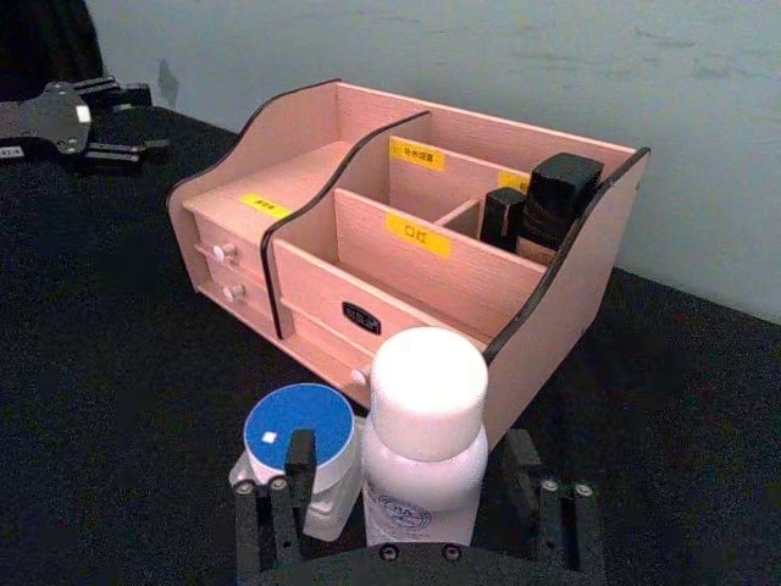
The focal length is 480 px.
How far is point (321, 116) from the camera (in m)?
0.440
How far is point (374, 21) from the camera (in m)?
0.489
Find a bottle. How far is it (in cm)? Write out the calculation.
Location: (424, 458)
Opposite edges: (364, 436), (486, 436)
Size in the image = 486 - 364 = 122 px
True size ~ 4.0 cm
Depth = focal length * true size / size in the image = 480 * 4.0 / 122 = 15.7 cm
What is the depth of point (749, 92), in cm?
32.6
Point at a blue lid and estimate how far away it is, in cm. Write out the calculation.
Location: (308, 405)
Opposite edges: (244, 432), (353, 419)
Size in the image = sqrt((353 - 244)**2 + (432 - 419)**2) = 110 px
True size ~ 5.3 cm
Depth = focal length * true size / size in the image = 480 * 5.3 / 110 = 23.1 cm
